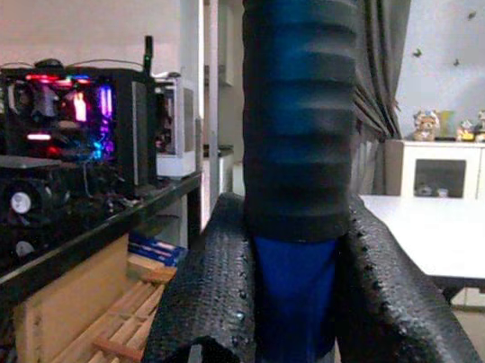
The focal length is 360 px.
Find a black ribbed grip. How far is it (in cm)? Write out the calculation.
Position in the image: (300, 20)
Opposite edges: (245, 101), (352, 102)
Apparent size = √((352 - 245)² + (102 - 101)²) = 107 px
True size ≈ 2.0 cm
Depth = focal length × true size / apparent size = 360 × 2.0 / 107 = 6.7 cm
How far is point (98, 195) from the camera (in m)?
1.109
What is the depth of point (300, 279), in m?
0.069
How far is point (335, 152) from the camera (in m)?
0.065
